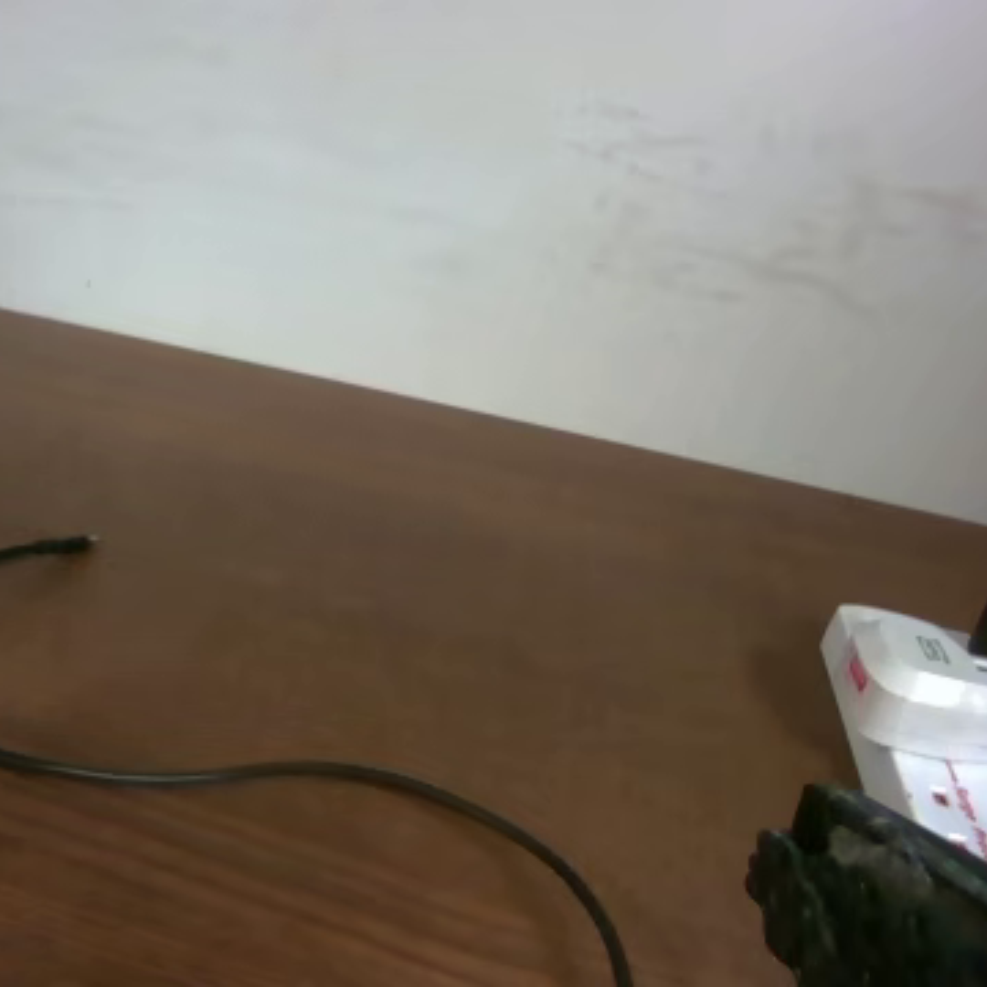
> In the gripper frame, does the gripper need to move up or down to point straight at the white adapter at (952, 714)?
Down.
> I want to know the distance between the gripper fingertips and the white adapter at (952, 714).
12 in.
